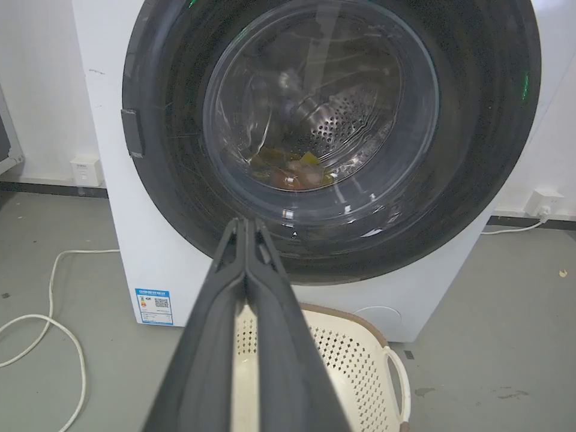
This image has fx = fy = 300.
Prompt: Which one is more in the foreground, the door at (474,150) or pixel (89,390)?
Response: It looks like the door at (474,150) is nearer.

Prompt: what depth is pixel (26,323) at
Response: Looks like 59 centimeters.

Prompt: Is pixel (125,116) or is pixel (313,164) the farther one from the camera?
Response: Pixel (313,164) is deeper.

